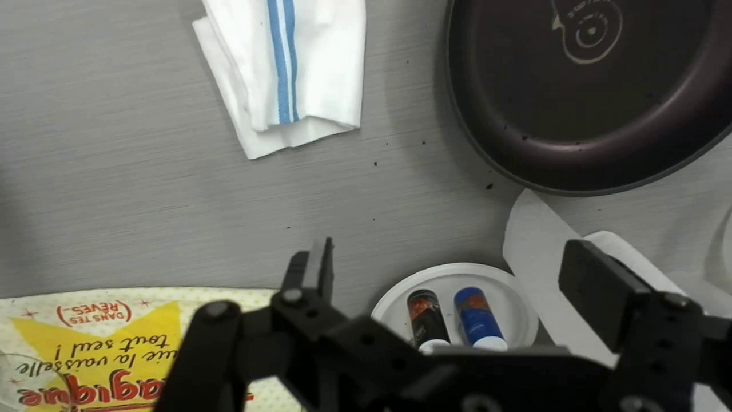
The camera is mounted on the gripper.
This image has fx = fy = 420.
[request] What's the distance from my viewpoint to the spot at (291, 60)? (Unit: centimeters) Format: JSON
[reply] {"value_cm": 38.7}
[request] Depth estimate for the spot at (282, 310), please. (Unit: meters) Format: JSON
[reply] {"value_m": 0.108}
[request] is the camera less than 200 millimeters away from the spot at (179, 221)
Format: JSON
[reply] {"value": false}
